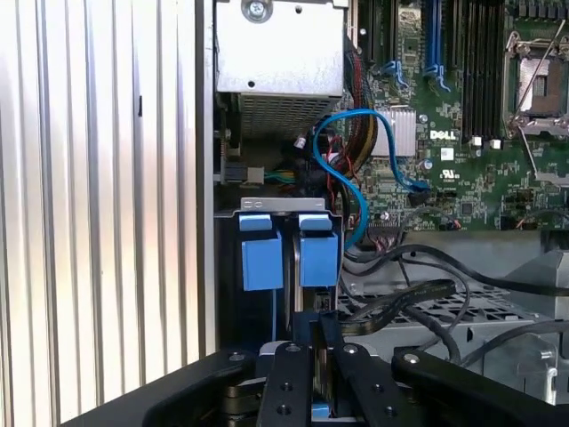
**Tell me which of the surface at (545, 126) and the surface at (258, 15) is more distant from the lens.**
The surface at (545, 126)

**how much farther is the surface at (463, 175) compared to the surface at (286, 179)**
86 millimetres

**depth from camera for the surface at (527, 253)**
370 millimetres

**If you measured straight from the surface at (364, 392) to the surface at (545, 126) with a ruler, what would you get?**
371 millimetres

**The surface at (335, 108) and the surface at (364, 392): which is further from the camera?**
The surface at (335, 108)

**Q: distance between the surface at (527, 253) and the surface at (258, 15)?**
364 millimetres

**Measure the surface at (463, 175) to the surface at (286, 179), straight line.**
194 millimetres

